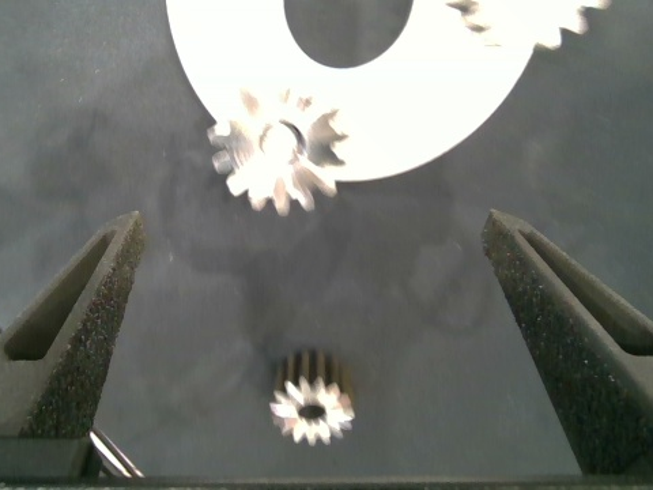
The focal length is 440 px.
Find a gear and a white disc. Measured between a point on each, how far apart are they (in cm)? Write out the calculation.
Gear: pixel (276, 140), depth ~ 16.1 cm
White disc: pixel (412, 100), depth ~ 17.7 cm
Difference across the image ~ 5.8 cm
Depth difference = 17.7 - 16.1 = 1.6 cm
Distance = sqrt(difference across the image**2 + depth difference**2) = sqrt(5.8**2 + 1.6**2) = 6.0 cm
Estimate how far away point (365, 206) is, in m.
0.201
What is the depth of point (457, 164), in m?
0.189
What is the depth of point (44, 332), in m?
0.085
